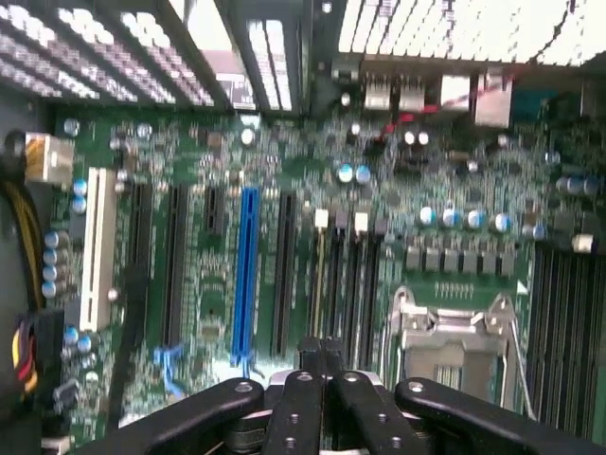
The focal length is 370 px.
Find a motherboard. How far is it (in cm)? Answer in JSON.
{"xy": [234, 237], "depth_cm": 21.1}
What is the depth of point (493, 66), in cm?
17.5
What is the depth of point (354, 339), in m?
0.21
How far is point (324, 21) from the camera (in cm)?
14.7
